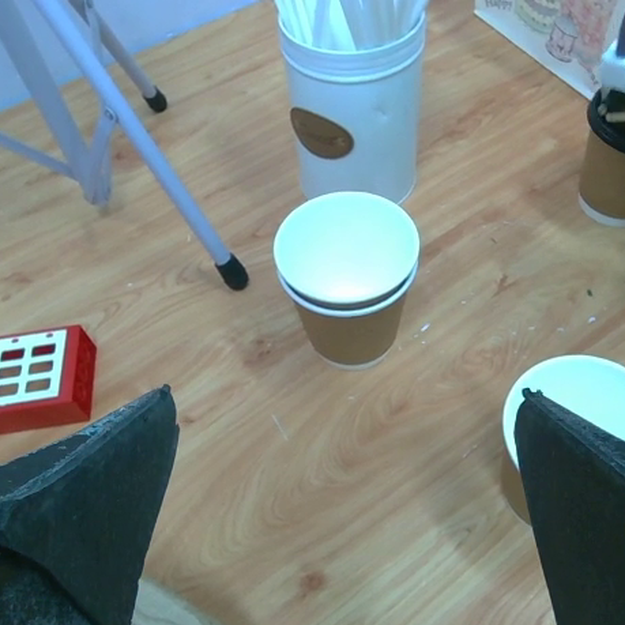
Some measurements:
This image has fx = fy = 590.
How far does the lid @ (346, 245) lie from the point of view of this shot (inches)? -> 14.1
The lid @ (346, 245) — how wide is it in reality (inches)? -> 3.5
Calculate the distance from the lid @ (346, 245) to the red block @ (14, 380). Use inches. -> 9.7
